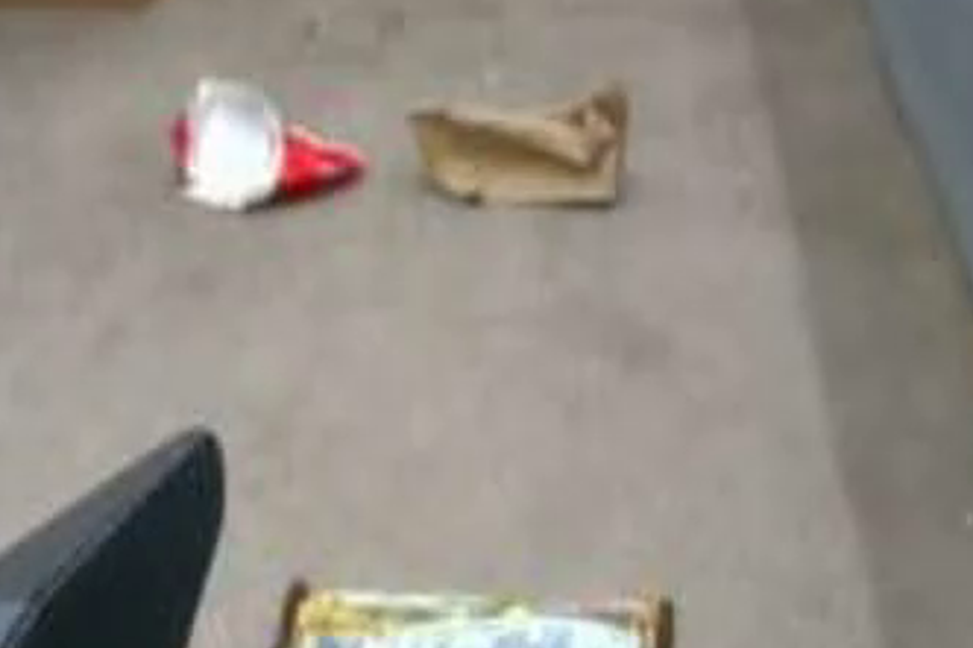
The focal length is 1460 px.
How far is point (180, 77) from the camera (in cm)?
141.8
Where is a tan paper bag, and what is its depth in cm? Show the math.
Location: (526, 148)
Edges: (417, 146), (625, 146)
Apparent size = 625 - 417 = 208 px
Real size ≈ 17.3 cm
Distance from the camera = focal length * real size / apparent size = 1460 * 17.3 / 208 = 121.4 cm
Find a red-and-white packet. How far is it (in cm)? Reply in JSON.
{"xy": [256, 153], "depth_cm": 119.4}
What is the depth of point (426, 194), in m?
1.22
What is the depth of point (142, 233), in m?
1.15
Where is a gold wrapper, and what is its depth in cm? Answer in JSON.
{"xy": [473, 646], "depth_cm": 75.7}
